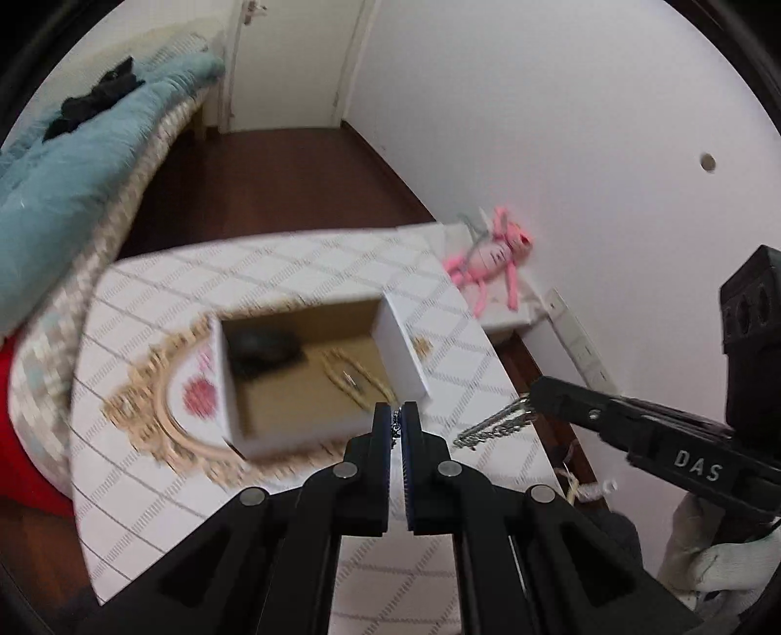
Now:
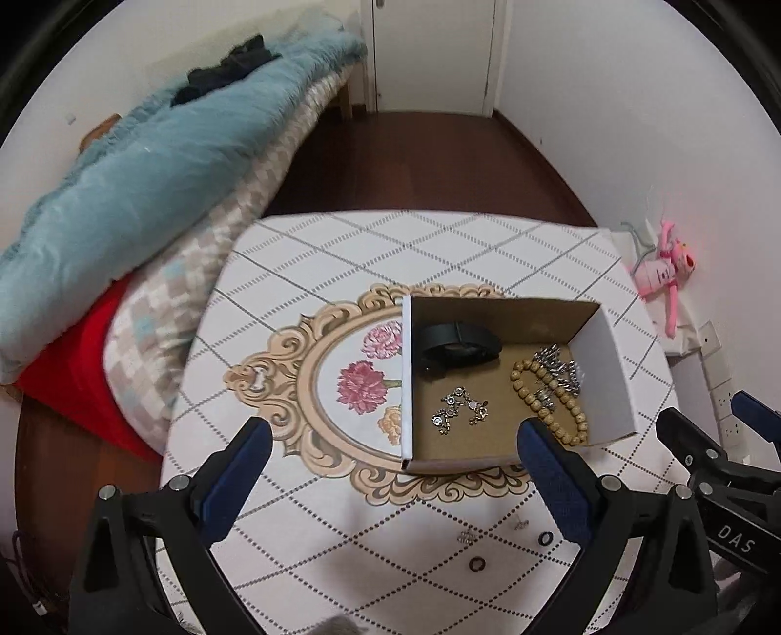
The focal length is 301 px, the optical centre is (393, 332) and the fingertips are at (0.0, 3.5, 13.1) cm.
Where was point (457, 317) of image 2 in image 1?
[258, 330]
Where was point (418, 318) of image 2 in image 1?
[229, 336]
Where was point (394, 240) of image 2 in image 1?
[220, 270]
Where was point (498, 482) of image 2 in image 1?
[322, 456]
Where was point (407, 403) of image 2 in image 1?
[223, 404]
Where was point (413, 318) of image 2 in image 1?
[226, 337]
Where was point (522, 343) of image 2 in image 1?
[327, 340]
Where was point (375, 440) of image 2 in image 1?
[217, 438]
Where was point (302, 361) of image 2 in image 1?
[156, 386]
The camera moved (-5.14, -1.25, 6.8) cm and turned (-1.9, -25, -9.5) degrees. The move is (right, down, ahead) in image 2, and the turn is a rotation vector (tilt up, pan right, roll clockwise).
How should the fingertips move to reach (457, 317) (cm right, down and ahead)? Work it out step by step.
In image 1: (258, 330)
Lens distortion: too large to triangulate
Depth ≈ 23.8 cm
Right of the camera = (x − centre x) × depth / focal length = (457 − 393) × 23.8 / 301 = 5.1 cm
Down from the camera = (y − centre y) × depth / focal length = (317 − 332) × 23.8 / 301 = -1.2 cm
Offset = (right, down, depth) − fingertips = (5.1, -1.2, 23.8) − (0.0, 3.5, 13.1) = (5.1, -4.7, 10.7) cm
Between the fingers? no
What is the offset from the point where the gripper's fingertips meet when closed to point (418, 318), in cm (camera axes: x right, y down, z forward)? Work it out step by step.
In image 1: (229, 336)
Lens distortion: too large to triangulate
Depth ≈ 23.9 cm
Right of the camera = (x − centre x) × depth / focal length = (418 − 393) × 23.9 / 301 = 2.0 cm
Down from the camera = (y − centre y) × depth / focal length = (318 − 332) × 23.9 / 301 = -1.1 cm
Offset = (right, down, depth) − fingertips = (2.0, -1.1, 23.9) − (0.0, 3.5, 13.1) = (2.0, -4.6, 10.8) cm
Between the fingers? no
